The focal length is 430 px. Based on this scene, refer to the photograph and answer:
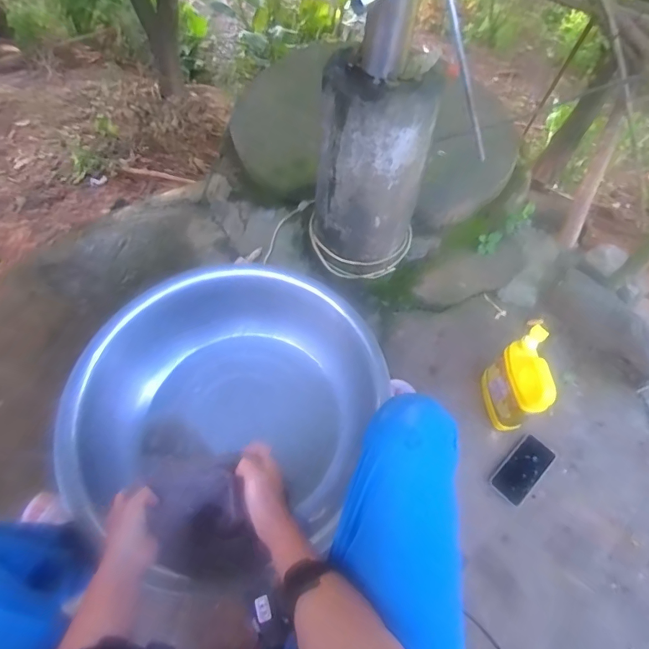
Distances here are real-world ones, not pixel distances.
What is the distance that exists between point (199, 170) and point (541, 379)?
6.407 ft

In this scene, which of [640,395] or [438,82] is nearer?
[438,82]

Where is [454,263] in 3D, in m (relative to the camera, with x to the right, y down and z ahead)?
(0.361, -0.169, 1.190)

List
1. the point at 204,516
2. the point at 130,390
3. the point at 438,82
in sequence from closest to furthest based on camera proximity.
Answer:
the point at 204,516
the point at 438,82
the point at 130,390

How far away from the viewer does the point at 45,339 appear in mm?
1115

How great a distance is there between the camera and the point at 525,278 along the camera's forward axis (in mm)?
1170

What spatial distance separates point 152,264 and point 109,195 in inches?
32.37

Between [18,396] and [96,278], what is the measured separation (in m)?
0.348

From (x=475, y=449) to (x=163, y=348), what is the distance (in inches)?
29.17

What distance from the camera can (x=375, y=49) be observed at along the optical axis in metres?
0.764

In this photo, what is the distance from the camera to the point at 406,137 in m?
0.814

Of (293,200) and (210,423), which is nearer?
(210,423)

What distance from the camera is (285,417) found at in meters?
1.047

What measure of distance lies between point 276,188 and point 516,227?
708mm

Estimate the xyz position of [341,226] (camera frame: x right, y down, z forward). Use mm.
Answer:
(41, -228, 1000)

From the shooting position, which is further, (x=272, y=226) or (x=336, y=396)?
(x=272, y=226)

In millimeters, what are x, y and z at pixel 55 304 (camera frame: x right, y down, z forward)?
(-719, -53, 1151)

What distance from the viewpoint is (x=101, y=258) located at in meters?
1.221

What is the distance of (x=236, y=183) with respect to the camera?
1.237m

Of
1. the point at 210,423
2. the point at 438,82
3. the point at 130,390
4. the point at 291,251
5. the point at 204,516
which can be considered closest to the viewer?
the point at 204,516

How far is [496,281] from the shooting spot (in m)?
1.170

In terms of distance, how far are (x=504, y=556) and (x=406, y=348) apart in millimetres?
489

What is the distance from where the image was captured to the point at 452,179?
1.218 meters
